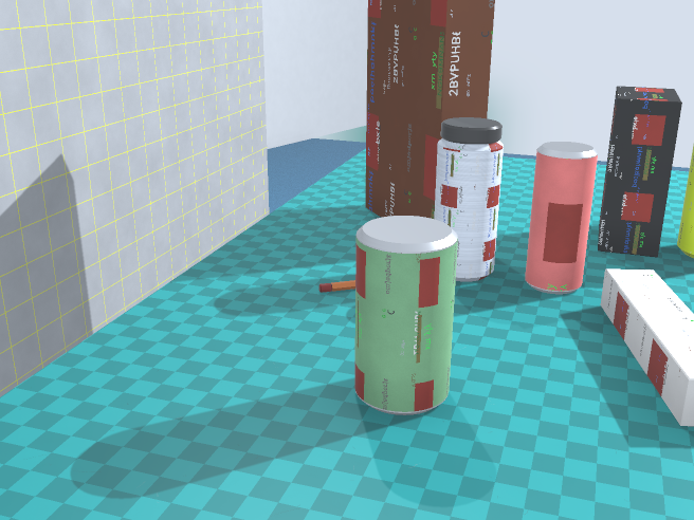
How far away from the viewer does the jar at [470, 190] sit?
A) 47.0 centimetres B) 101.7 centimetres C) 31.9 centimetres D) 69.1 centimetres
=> D
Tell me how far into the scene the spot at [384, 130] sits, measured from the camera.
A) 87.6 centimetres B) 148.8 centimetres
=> A
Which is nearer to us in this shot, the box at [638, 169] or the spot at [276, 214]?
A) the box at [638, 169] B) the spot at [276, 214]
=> A
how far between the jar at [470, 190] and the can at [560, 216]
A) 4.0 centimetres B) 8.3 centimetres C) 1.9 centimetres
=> B
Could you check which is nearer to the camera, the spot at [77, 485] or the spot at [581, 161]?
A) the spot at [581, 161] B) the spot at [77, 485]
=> B
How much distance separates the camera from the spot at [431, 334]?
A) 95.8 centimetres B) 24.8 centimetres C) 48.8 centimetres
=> C
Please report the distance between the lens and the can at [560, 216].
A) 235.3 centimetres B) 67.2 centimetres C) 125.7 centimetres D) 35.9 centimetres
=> B
